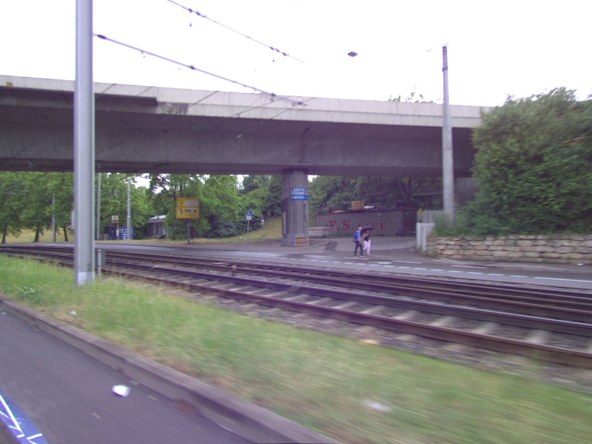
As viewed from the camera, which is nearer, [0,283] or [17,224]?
[0,283]

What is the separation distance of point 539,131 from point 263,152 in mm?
17859

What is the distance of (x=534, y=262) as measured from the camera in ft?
55.3

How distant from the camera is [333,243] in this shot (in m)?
36.8

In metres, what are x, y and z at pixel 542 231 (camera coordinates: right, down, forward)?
(11.70, 0.42, 17.44)

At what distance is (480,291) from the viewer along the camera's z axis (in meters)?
8.37

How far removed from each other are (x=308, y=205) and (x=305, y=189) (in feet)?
4.33

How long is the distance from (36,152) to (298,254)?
62.7 ft

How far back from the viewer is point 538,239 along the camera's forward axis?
16.9 meters

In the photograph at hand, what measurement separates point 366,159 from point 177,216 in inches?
979

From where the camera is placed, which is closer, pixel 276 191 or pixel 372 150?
pixel 372 150

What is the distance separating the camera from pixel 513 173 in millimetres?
17757

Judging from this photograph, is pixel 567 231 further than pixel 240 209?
No

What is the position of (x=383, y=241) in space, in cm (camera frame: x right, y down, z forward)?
(862, 185, 3615)

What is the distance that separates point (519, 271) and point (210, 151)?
21.2 metres

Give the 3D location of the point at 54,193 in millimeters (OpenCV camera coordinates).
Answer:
(-36585, -4250, 56094)

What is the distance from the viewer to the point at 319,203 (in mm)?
60214

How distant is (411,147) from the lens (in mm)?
30670

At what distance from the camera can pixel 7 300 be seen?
7378 mm

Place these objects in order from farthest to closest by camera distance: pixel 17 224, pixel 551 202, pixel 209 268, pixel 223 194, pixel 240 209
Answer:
1. pixel 17 224
2. pixel 240 209
3. pixel 223 194
4. pixel 551 202
5. pixel 209 268

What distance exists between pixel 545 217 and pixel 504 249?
2.25 meters

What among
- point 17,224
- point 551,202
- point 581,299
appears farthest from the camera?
point 17,224

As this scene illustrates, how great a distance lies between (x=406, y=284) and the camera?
9.73m
